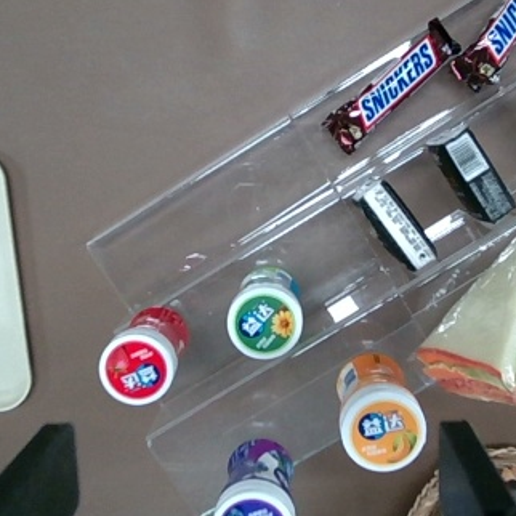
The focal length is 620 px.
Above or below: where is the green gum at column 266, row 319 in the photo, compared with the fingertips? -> above
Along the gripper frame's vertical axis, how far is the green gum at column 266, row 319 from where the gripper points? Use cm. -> down by 6.0 cm
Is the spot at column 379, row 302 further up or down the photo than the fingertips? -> up
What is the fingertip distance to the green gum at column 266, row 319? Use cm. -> 29.5 cm
